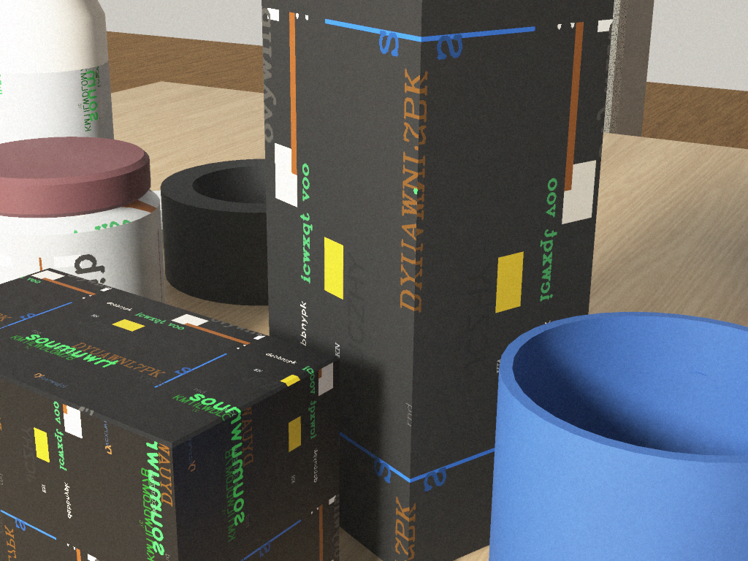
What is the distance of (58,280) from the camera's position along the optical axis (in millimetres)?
360

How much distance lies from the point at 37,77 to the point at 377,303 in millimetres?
227

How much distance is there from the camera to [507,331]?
334 mm

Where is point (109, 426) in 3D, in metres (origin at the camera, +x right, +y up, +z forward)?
(-0.064, -0.035, 0.270)

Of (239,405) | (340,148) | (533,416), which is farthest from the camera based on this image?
(340,148)

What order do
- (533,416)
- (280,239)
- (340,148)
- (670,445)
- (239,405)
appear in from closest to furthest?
(533,416), (239,405), (670,445), (340,148), (280,239)

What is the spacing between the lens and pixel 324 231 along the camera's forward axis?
13.34 inches

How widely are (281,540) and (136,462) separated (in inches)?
2.12

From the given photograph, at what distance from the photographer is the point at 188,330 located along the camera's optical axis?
1.056ft

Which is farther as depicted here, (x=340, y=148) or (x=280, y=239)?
(x=280, y=239)

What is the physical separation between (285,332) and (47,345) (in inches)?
3.38

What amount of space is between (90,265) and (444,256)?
0.546 ft

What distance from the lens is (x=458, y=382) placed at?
1.075 ft

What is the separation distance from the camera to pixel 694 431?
0.298 metres

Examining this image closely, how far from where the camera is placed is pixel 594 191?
339 mm

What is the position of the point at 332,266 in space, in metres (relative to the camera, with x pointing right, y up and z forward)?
(-0.013, 0.004, 0.339)

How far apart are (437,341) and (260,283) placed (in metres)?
0.244

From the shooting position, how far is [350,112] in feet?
1.034

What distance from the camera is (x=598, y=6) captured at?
31.8cm

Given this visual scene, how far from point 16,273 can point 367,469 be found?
0.525ft

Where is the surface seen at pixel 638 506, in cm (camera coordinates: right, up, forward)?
(5.3, -4.6, 22.6)

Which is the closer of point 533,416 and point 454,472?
point 533,416
